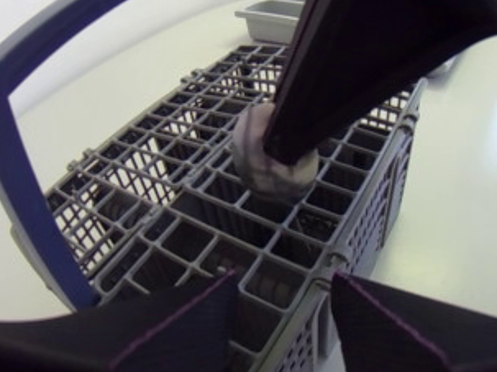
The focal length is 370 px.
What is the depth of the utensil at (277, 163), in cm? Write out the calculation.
True size ~ 3.9 cm
Opposite edges: (237, 120), (304, 192)
Apparent size = sqrt((304 - 237)**2 + (192 - 120)**2) = 98 px
Distance from the camera = focal length * true size / apparent size = 370 * 3.9 / 98 = 14.7 cm
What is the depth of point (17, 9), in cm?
44.8
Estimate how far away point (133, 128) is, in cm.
20.3
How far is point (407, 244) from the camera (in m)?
0.273
